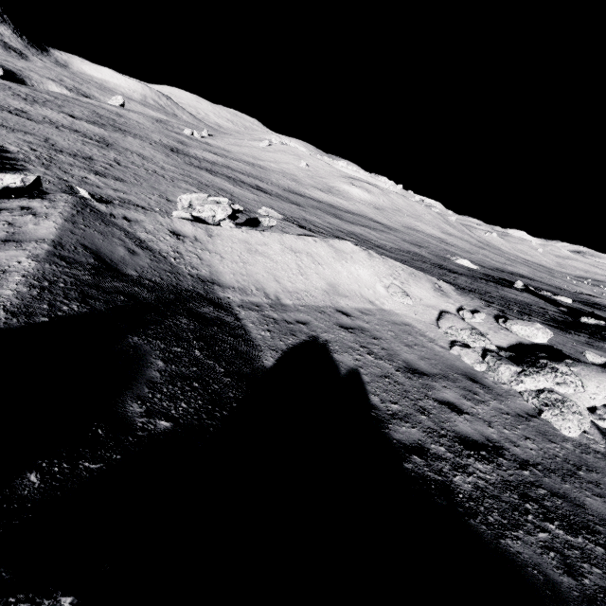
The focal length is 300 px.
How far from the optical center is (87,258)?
6336mm

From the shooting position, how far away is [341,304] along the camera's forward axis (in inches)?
400

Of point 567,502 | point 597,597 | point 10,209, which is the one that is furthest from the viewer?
point 10,209

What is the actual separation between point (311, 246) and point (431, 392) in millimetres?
7299

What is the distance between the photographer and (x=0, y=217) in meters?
6.94

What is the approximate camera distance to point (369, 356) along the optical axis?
7.44 meters

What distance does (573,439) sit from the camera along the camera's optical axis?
655cm

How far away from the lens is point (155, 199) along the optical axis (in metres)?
31.0

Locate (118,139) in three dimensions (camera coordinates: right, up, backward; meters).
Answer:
(-34.28, 30.41, -56.41)

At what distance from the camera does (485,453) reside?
5344 mm

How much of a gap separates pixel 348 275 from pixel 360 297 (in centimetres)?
120

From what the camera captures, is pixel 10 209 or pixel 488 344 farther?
pixel 488 344

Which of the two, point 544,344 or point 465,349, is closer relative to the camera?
point 465,349

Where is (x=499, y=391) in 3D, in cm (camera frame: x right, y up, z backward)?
(497, -224, -766)

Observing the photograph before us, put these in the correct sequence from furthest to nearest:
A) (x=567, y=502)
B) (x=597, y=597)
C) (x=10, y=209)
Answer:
1. (x=10, y=209)
2. (x=567, y=502)
3. (x=597, y=597)

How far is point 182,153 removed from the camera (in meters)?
69.1

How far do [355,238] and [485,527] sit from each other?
1902 inches

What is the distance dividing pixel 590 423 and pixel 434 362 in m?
3.47

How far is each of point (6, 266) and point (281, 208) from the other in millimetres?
48183

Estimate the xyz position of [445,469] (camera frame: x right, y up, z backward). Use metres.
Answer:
(2.22, -2.59, -4.73)

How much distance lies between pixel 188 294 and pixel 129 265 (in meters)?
1.44

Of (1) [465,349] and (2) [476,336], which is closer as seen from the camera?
(1) [465,349]

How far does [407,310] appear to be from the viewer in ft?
37.1
